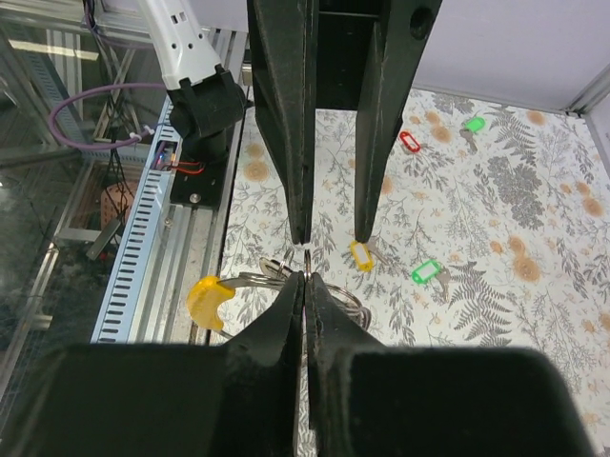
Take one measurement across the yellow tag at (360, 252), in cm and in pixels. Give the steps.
True size ≈ 4.5 cm
Edges: (356, 242), (368, 270)
Size in the image = √((368 − 356)² + (270 − 242)²) = 30 px
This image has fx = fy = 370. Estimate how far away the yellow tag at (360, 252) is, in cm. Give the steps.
Depth = focal length × true size / size in the image = 370 × 4.5 / 30 = 55.5 cm
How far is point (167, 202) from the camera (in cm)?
53.0
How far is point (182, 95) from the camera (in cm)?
43.7
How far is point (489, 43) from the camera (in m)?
0.716
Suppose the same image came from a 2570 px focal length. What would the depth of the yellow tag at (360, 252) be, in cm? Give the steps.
Depth = focal length × true size / size in the image = 2570 × 4.5 / 30 = 385.5 cm
